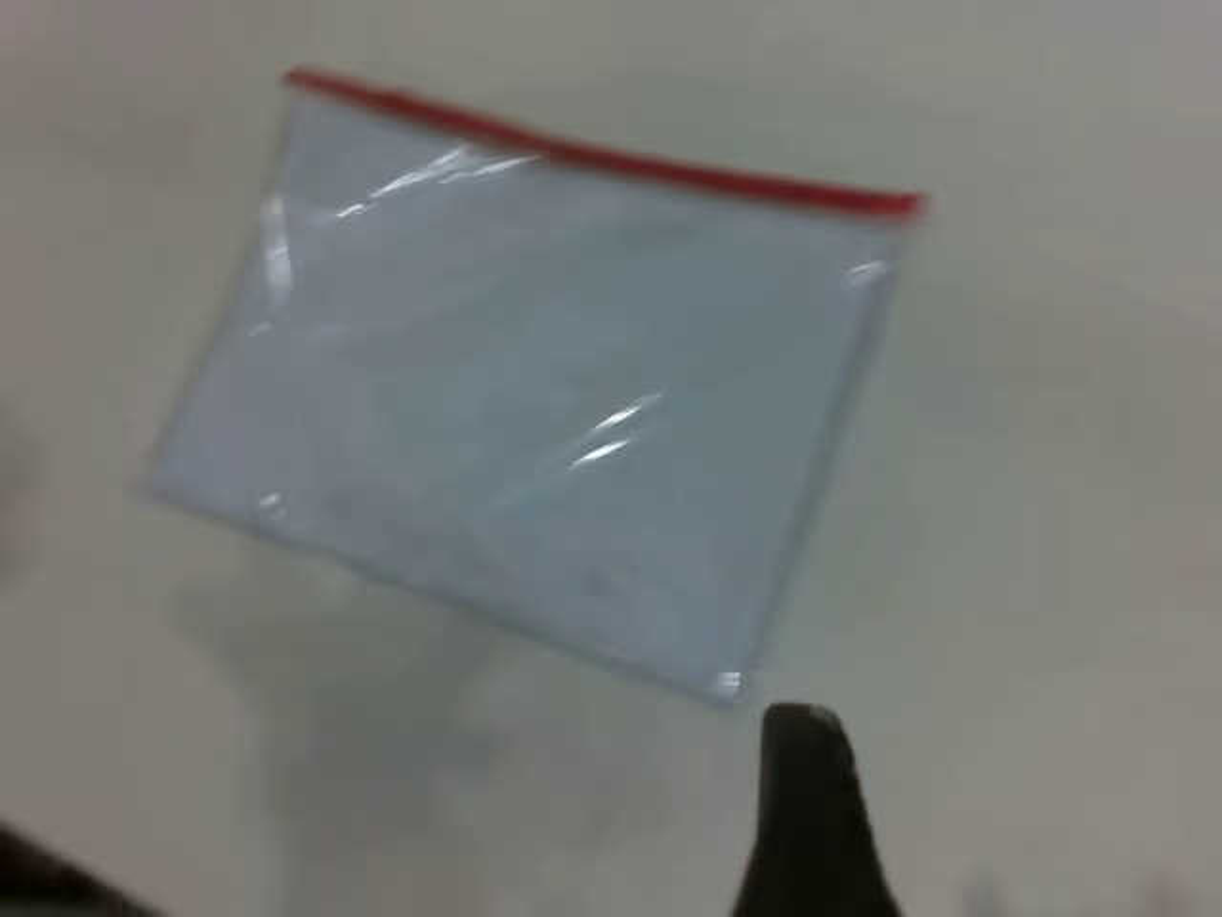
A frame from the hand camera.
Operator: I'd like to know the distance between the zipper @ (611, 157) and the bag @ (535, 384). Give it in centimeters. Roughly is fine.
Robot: About 12 cm.
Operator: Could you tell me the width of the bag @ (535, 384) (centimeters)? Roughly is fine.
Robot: 23 cm
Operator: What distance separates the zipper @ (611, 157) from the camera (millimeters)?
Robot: About 551 mm.
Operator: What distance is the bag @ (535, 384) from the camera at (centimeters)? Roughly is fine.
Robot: I'd say 52 cm.
